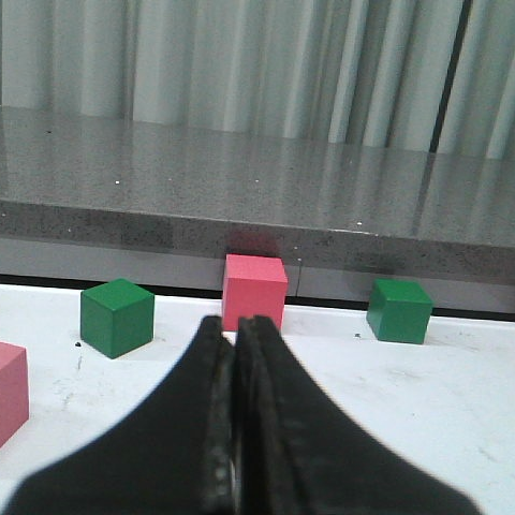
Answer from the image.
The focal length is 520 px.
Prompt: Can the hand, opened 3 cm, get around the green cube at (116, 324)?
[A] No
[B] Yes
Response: [A]

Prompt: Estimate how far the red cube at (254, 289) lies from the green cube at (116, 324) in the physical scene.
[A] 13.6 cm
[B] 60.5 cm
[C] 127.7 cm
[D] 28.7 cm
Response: [A]

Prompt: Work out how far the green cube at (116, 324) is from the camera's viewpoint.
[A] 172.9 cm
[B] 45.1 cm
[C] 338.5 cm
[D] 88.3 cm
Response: [B]

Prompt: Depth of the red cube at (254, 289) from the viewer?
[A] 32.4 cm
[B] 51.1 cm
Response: [B]

